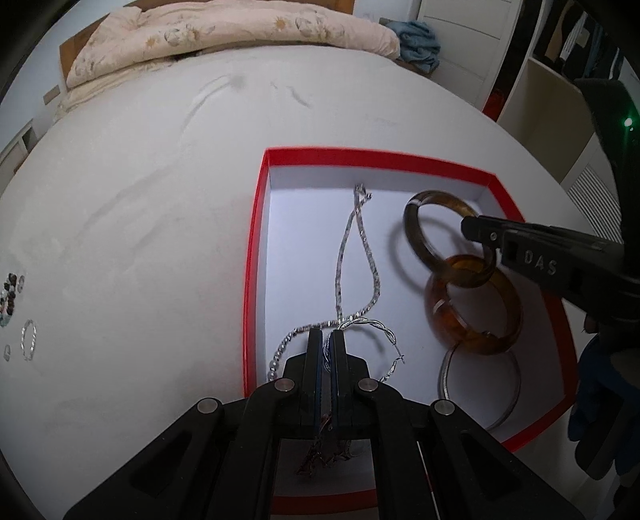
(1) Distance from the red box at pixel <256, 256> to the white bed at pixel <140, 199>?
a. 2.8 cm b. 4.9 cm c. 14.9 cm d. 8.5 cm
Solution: c.
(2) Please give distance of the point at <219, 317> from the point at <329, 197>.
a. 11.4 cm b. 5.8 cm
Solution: a.
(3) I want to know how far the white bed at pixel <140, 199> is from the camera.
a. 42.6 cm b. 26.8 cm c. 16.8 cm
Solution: c.
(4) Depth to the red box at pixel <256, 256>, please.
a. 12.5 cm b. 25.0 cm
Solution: a.
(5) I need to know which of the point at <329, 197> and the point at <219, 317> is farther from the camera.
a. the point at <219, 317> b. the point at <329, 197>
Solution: b.
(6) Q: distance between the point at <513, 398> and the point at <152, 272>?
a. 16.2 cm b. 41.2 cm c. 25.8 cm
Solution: c.
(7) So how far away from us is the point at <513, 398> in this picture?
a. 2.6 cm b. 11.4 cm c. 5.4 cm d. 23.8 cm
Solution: b.
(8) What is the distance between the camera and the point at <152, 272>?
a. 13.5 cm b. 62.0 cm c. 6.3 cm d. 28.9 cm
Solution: a.
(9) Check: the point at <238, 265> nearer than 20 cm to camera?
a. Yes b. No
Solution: a.
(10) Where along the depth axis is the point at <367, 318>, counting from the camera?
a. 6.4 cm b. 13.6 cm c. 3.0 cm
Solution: b.
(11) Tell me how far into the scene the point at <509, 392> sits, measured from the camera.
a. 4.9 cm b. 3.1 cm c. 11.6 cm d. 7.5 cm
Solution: c.
